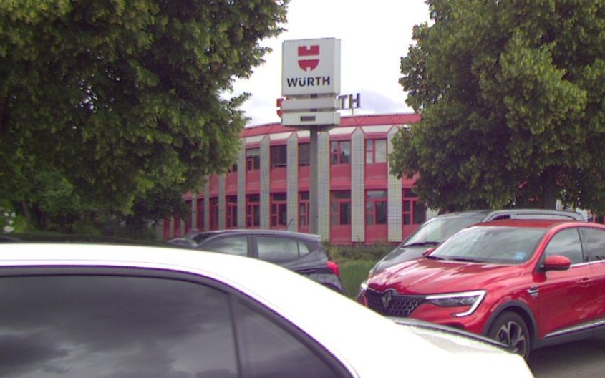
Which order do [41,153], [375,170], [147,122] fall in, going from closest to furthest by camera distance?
[147,122], [41,153], [375,170]

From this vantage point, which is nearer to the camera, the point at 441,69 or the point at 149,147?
the point at 149,147

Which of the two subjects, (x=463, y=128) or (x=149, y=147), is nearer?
(x=149, y=147)

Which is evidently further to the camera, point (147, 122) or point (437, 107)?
point (437, 107)

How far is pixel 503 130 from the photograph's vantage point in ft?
61.6

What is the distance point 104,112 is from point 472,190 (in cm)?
1038

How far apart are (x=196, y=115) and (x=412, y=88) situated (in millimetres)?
12401

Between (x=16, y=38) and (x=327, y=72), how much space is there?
18.4m

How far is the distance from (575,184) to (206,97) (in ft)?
45.5

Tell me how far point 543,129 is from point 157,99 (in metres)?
8.96

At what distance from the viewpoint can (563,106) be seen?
15366 millimetres

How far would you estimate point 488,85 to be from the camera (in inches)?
668

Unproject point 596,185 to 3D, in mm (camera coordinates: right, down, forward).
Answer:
(8345, -88, 19646)

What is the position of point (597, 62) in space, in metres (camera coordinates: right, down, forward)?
(7.10, -2.92, 16.76)

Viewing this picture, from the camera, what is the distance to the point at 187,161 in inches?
515

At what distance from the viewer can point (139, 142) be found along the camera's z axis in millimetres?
12083

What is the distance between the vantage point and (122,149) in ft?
39.0

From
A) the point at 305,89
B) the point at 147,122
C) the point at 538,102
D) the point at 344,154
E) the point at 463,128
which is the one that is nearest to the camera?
the point at 147,122

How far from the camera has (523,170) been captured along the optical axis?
19.9m

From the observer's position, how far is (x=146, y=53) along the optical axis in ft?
39.7

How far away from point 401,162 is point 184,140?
935 cm

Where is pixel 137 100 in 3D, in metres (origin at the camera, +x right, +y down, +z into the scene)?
(-2.69, -1.39, 11.90)

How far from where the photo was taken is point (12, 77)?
34.4 ft
